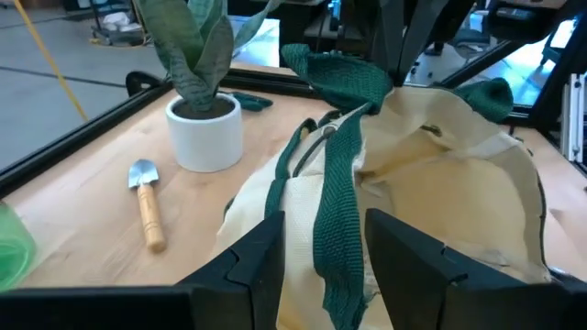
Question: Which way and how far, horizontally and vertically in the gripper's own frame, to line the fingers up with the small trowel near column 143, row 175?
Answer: Left by 0.199 meters, down by 0.078 meters

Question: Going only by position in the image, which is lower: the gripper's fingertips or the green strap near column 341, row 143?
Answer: The gripper's fingertips

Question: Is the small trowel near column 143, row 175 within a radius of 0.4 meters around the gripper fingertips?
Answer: Yes

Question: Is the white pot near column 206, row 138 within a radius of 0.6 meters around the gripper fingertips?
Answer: Yes

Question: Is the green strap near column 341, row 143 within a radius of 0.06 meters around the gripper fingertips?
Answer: Yes

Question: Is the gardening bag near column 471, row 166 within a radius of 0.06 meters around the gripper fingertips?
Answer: No

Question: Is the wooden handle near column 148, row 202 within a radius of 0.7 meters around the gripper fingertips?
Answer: Yes

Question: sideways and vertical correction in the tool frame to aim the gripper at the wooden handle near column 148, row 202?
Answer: Left by 0.170 meters, down by 0.088 meters

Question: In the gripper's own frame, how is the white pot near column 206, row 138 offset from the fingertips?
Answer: Left by 0.120 meters, down by 0.035 meters, forward by 0.255 meters

